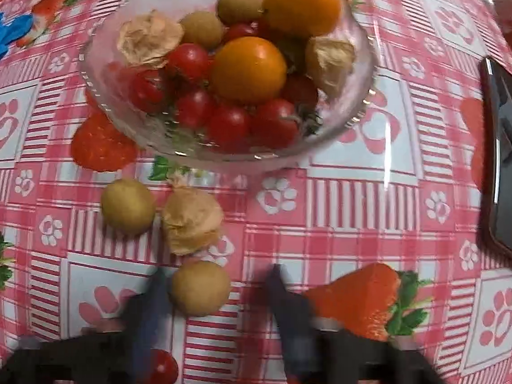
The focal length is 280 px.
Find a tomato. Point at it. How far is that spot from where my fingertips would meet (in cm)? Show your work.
Where the fingertips would meet: pixel (218, 279), depth ≈ 12.9 cm
Tomato: pixel (275, 122), depth ≈ 11.4 cm
Ahead = object depth - fingertip depth = 11.4 - 12.9 = -1.5 cm
Right of the fingertips ≈ 2.5 cm
Down from the fingertips ≈ -7.1 cm
Distance = √(ahead² + right² + down²) = √((-1.5)² + 2.5² + (-7.1)²) = 7.7 cm
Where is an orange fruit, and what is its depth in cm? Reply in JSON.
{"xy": [248, 73], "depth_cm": 10.6}
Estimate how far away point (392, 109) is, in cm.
13.0
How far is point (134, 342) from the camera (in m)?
0.07
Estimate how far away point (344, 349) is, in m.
0.06
